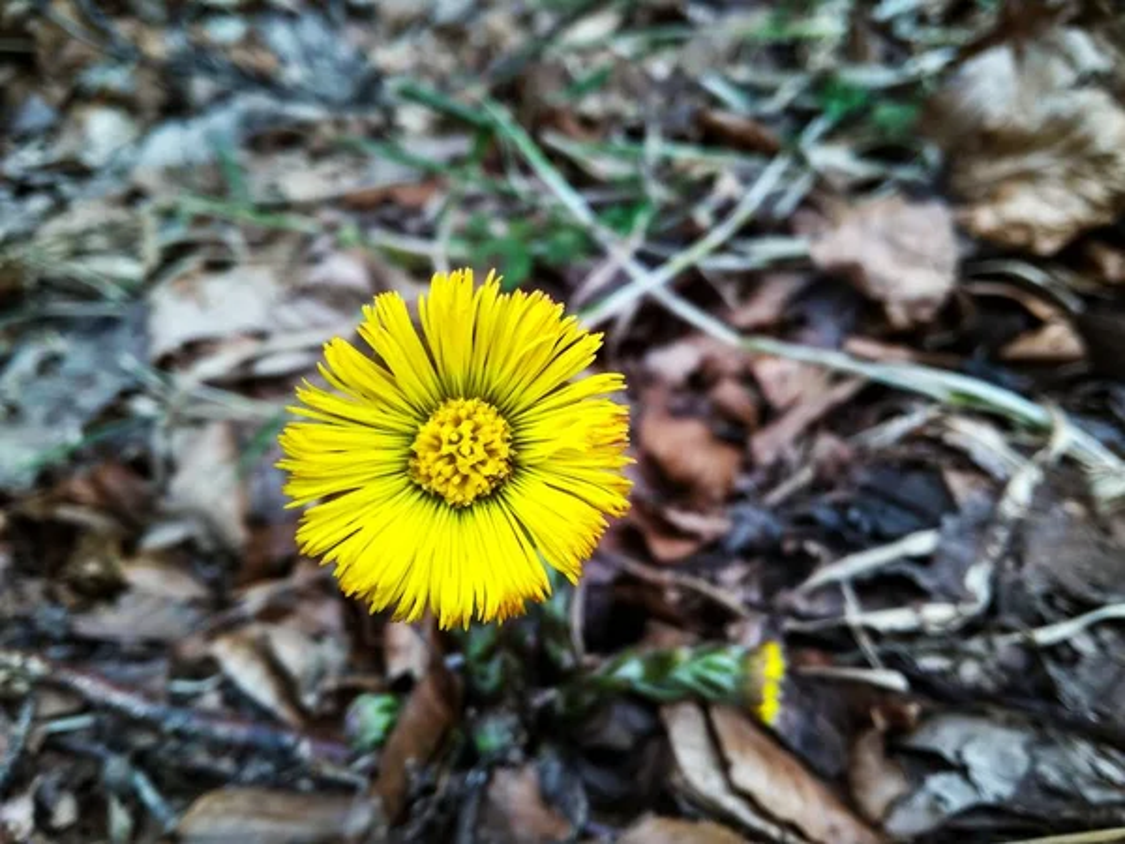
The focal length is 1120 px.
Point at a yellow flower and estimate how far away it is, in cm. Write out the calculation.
Pixel: (458, 454)
Endpoints: (338, 578), (578, 327)
Size in the image = √((578 - 338)² + (578 - 327)²) = 347 px
Actual size ≈ 3.1 cm
Distance = focal length · actual size / size in the image = 1120 · 3.1 / 347 = 10.0 cm
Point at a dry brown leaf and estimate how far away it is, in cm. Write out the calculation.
Pixel: (417, 736)
Endpoints: (383, 813), (447, 672)
Size in the image = √((447 - 383)² + (813 - 672)²) = 155 px
Actual size ≈ 1.6 cm
Distance = focal length · actual size / size in the image = 1120 · 1.6 / 155 = 11.6 cm
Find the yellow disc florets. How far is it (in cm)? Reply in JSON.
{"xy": [462, 451], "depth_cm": 10.4}
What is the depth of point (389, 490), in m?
0.103
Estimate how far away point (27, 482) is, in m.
0.148
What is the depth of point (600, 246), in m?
0.167
